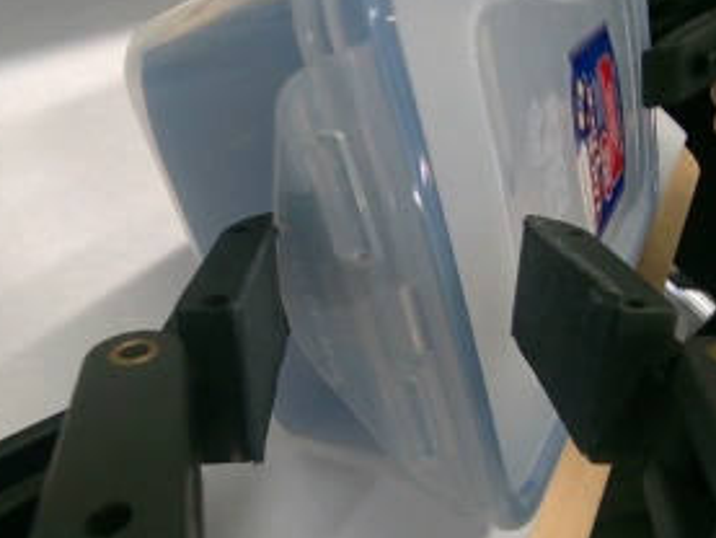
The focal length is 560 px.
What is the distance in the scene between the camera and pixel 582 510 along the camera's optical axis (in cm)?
19.8

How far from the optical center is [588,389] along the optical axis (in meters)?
0.08

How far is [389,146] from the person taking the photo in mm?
93

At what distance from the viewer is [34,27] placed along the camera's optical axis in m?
0.20

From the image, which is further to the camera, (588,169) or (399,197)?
(588,169)

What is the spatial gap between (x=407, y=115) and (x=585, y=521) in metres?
0.17

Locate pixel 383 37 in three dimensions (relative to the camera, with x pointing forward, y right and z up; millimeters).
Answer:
(89, 4, 37)

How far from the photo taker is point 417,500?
16.4cm

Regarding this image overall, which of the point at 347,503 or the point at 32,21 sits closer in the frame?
the point at 347,503

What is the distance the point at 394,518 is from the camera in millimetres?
157

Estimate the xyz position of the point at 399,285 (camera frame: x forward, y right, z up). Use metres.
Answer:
(0.102, 0.008, -0.003)

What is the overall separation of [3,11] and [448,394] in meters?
0.20

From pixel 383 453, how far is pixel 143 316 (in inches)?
2.98

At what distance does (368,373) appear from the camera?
0.12 m

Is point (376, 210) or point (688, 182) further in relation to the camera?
point (688, 182)

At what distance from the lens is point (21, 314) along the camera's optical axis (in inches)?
5.59

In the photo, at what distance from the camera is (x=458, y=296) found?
0.10m

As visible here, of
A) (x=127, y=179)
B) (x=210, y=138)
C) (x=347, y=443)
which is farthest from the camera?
(x=127, y=179)

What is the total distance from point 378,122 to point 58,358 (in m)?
0.10

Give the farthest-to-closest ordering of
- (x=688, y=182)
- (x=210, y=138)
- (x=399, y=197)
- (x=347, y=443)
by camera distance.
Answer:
(x=688, y=182) → (x=347, y=443) → (x=210, y=138) → (x=399, y=197)

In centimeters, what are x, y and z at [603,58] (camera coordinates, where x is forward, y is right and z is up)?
(19.4, 8.6, 7.3)

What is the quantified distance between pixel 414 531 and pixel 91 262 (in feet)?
0.39

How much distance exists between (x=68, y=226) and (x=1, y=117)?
4.3cm
